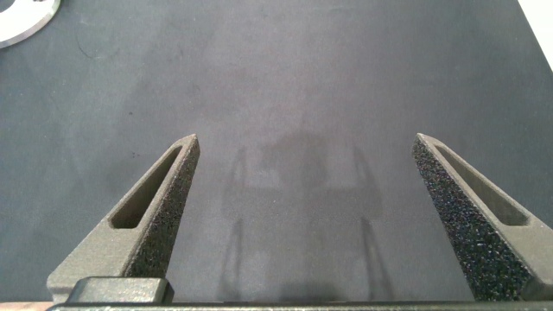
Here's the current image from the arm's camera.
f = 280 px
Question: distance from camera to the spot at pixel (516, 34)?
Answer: 0.297 m.

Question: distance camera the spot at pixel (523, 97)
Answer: 0.267 m.

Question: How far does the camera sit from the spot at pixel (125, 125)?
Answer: 0.264 m.

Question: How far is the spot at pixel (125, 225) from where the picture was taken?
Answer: 0.081 m.

